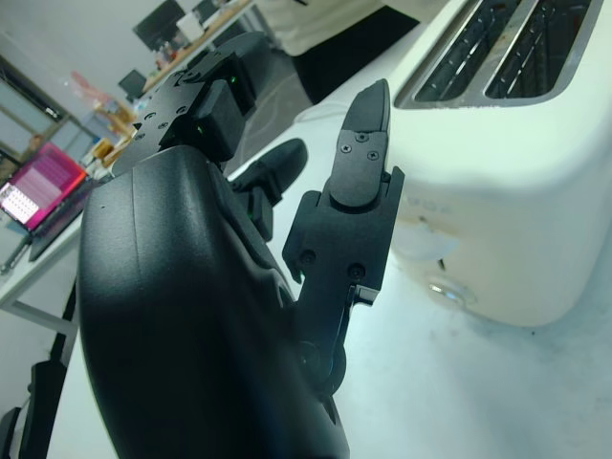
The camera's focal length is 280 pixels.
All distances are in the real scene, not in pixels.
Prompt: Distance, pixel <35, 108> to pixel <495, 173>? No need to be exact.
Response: 447 cm.

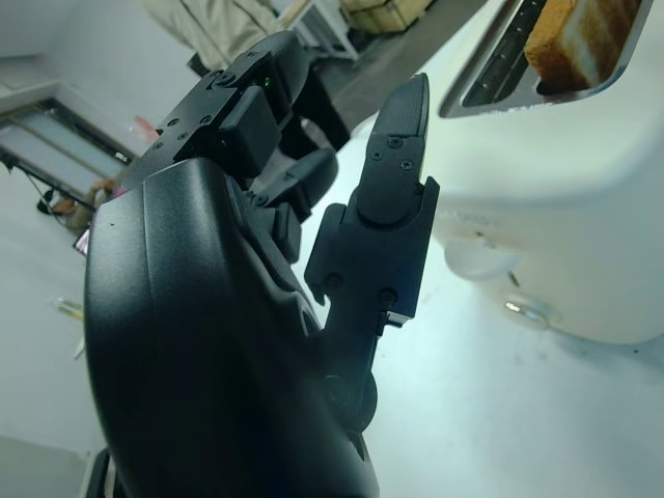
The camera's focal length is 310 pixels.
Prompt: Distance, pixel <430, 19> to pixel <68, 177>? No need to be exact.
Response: 369 cm.

